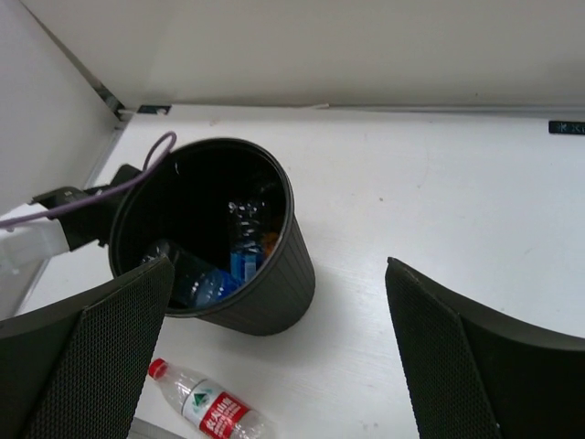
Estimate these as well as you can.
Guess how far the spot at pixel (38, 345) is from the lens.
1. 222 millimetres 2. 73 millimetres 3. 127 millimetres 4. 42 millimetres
2
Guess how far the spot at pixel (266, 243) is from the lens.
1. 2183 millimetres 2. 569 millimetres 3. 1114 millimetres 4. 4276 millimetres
2
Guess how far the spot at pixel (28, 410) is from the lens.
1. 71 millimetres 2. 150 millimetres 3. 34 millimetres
1
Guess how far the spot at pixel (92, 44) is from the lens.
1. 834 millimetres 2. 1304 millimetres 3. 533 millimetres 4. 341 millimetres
1
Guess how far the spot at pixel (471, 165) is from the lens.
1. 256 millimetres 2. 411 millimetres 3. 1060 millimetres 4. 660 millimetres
4
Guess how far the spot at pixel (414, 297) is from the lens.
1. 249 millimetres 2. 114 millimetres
2
